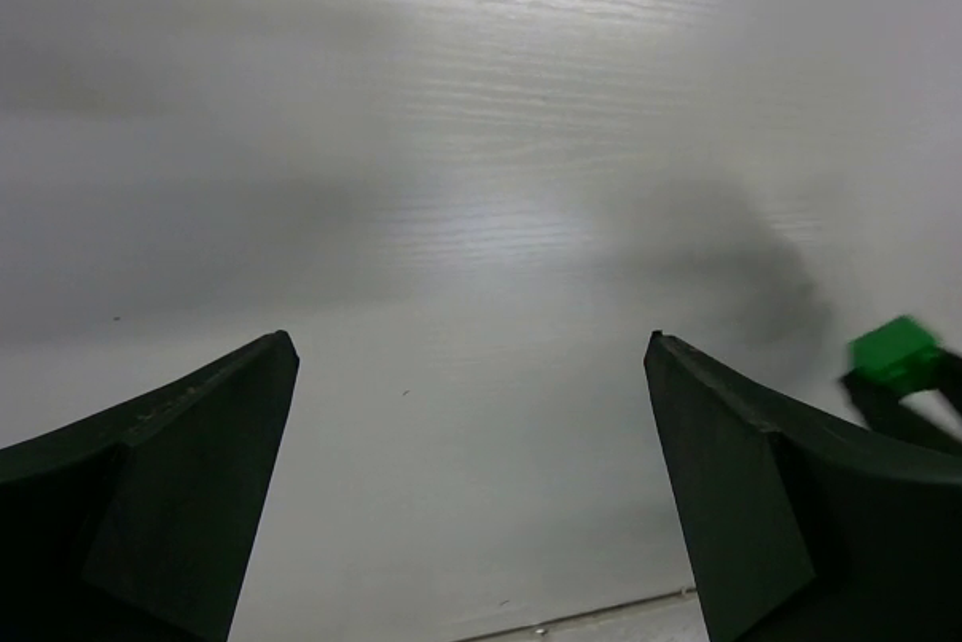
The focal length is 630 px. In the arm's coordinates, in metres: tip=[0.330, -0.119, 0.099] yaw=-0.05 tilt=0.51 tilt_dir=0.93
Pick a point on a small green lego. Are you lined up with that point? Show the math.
Small green lego: pixel (895, 356)
Spot straight below the gripper: (401, 214)
Error right in the picture ≈ 0.205 m
Error up in the picture ≈ -0.073 m
Picture right, in the arm's axes = (cos(yaw), sin(yaw)) = (cos(-0.05), sin(-0.05)) = (0.999, -0.050)
Picture up, in the arm's axes = (-sin(yaw), cos(yaw)) = (0.050, 0.999)
Move = error right × picture right + error up × picture up = 0.205 × (0.999, -0.050) + (-0.073) × (0.050, 0.999) = (0.201, -0.083) m
New position = tip + move = (0.330, -0.119) + (0.201, -0.083) = (0.531, -0.202) m
Length of the move = √(0.201² + (-0.083)²) = 0.217 m
Lined up (within 0.02 m)? 0.217 ≥ 0.02, so no
